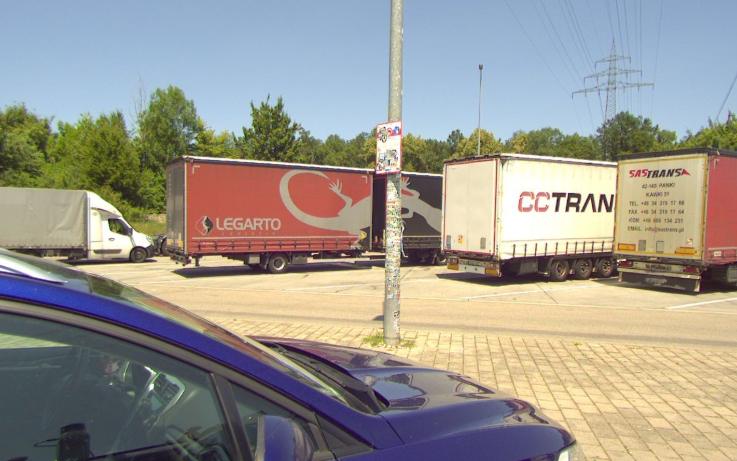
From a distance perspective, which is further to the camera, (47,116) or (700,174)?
(47,116)

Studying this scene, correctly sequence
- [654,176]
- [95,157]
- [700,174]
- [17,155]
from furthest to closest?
[17,155]
[95,157]
[654,176]
[700,174]

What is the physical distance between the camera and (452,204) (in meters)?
17.7

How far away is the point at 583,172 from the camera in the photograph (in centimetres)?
1868

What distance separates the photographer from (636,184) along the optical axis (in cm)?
1648

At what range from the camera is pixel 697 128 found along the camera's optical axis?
134ft

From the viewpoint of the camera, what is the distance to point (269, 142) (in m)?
43.5

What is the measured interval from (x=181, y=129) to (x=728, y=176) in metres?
35.7

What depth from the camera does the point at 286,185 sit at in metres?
19.1

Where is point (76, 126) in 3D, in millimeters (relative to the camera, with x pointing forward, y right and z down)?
(40782, -24317, -8301)

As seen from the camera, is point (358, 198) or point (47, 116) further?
point (47, 116)

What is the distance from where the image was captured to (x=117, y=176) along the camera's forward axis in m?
35.3

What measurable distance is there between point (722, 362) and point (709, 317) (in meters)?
5.39

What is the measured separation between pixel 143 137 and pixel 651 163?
39.9 meters

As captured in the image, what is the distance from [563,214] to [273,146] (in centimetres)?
3145

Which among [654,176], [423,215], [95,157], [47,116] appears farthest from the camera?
[47,116]

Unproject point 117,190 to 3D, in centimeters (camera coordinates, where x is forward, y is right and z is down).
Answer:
(3275, -1670, -255)

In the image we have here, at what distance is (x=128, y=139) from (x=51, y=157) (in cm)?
653

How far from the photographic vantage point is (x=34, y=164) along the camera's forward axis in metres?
36.0

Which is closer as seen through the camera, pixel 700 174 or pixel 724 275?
pixel 700 174

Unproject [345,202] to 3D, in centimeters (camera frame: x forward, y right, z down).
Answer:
(2062, -98, -108)

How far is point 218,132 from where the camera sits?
44.2 metres

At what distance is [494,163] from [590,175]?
4777 millimetres
